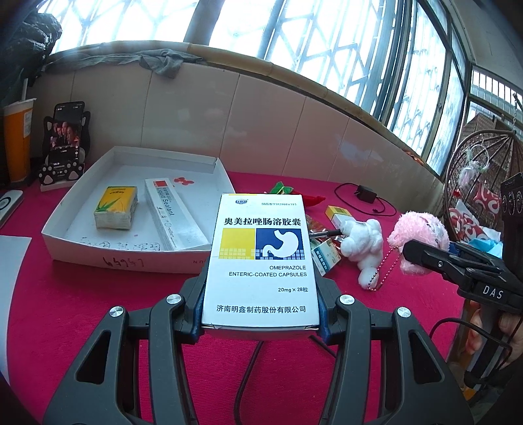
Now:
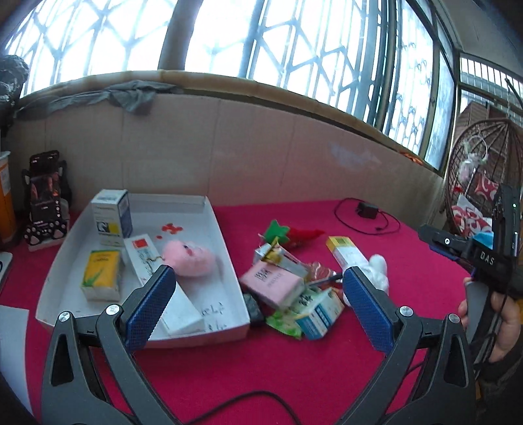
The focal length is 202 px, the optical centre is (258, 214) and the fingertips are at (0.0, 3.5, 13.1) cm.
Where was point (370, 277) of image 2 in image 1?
[365, 230]
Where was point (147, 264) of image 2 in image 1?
[164, 199]
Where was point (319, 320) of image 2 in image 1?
[318, 261]
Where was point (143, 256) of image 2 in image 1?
[162, 193]
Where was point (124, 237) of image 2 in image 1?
[140, 179]
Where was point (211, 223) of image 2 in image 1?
[221, 179]
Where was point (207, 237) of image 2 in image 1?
[215, 191]
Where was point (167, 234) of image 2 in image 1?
[179, 185]
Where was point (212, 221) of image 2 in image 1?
[222, 177]
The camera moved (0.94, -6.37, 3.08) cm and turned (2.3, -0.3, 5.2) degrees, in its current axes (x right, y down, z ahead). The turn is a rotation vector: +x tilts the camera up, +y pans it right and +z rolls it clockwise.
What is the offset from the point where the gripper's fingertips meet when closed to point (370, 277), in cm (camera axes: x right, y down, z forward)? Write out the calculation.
Match in image 1: (365, 230)
Lens distortion: too large to triangulate
Estimated depth ≈ 22.8 cm
Right of the camera ≈ 14.7 cm
Down from the camera ≈ 8.3 cm
From the fingertips = (right, down, depth) − fingertips = (14.7, 8.3, 22.8) − (0.0, 3.5, 13.1) = (14.7, 4.8, 9.7) cm
Between the fingers? no
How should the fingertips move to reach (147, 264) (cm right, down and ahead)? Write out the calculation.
Match in image 1: (164, 199)
Lens distortion: too large to triangulate
Estimated depth ≈ 22.7 cm
Right of the camera ≈ -14.5 cm
Down from the camera ≈ 6.6 cm
From the fingertips = (right, down, depth) − fingertips = (-14.5, 6.6, 22.7) − (0.0, 3.5, 13.1) = (-14.5, 3.1, 9.6) cm
Between the fingers? no
